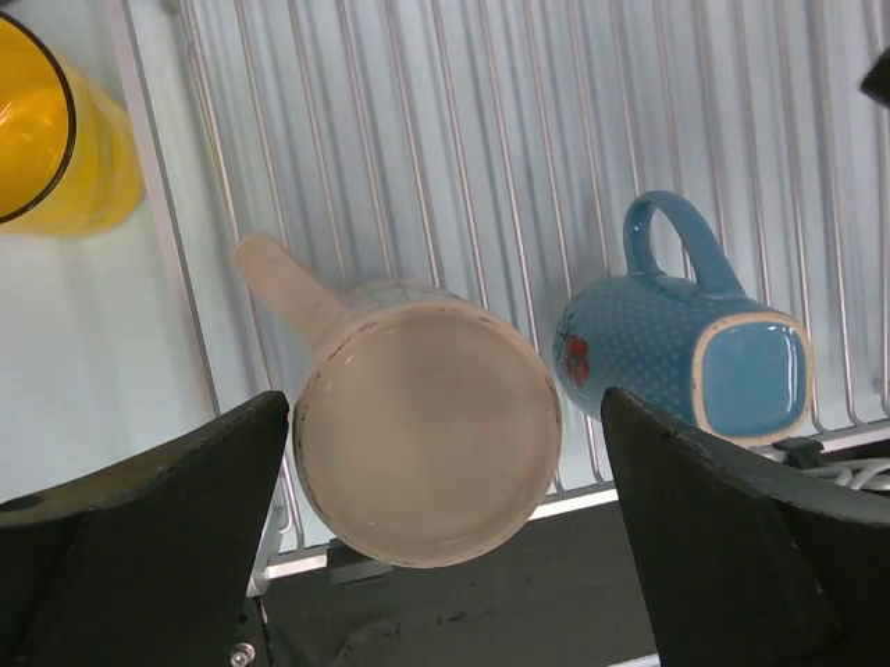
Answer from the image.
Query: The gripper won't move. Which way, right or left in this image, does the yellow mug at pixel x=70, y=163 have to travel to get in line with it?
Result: right
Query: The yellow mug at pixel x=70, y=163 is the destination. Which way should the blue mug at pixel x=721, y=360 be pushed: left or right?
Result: left
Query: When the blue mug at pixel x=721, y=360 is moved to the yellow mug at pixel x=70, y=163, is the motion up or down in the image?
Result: up
